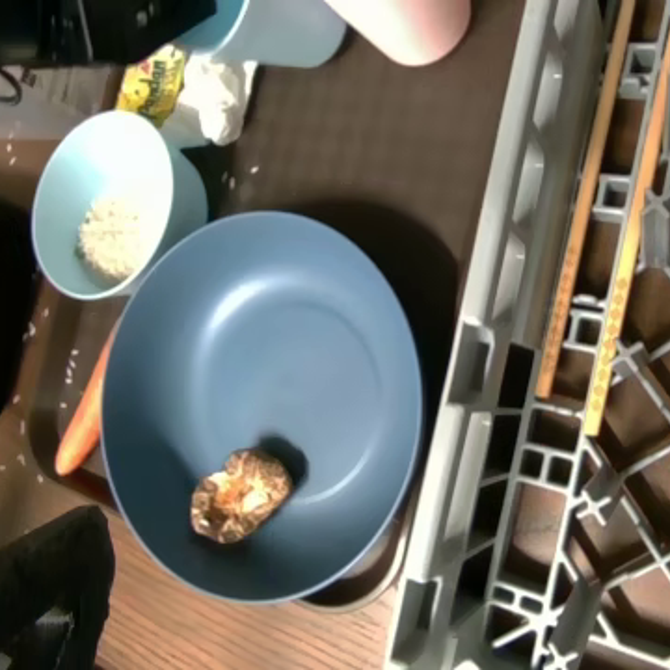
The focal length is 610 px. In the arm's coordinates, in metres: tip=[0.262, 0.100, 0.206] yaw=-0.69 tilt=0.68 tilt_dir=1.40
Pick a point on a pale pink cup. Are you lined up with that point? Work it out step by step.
Pale pink cup: at (412, 28)
Spot straight below the gripper: (580, 468)
Offset right in the image ≈ -0.073 m
Offset up in the image ≈ 0.219 m
Image right, in the arm's axes = (cos(yaw), sin(yaw)) = (cos(-0.69), sin(-0.69)) = (0.771, -0.637)
Image up, in the arm's axes = (-sin(yaw), cos(yaw)) = (0.637, 0.771)
Move = offset right * image right + offset up * image up = -0.073 * (0.771, -0.637) + 0.219 * (0.637, 0.771) = (0.083, 0.215) m
Goal = tip + move = (0.262, 0.100) + (0.083, 0.215) = (0.345, 0.315) m
Distance to move = sqrt(0.083^2 + 0.215^2) = 0.230 m
Lined up (within 0.02 m)? 0.230 >= 0.02, so no
